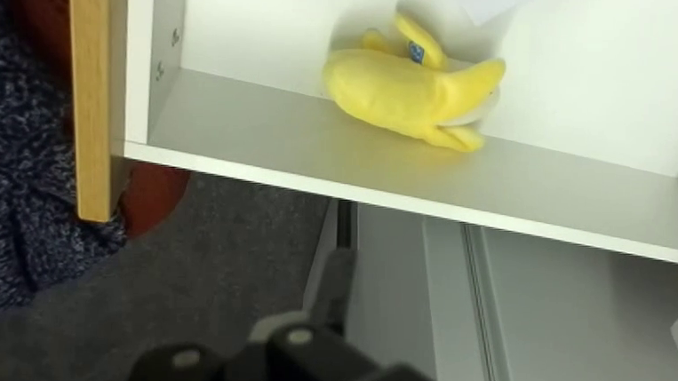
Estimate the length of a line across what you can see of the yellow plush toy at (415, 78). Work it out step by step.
Actual size ~ 11.5 cm
Edge pixels: (333, 51), (493, 105)
Size in pixels = sqrt((493 - 333)**2 + (105 - 51)**2) = 169 px
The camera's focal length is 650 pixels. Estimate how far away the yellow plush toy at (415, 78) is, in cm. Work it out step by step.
Depth = focal length * actual size / size in pixels = 650 * 11.5 / 169 = 44.2 cm
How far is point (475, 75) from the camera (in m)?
0.43
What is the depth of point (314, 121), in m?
0.47
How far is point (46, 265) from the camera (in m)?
0.87
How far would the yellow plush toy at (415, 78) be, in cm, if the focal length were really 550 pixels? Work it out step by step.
Depth = focal length * actual size / size in pixels = 550 * 11.5 / 169 = 37.4 cm
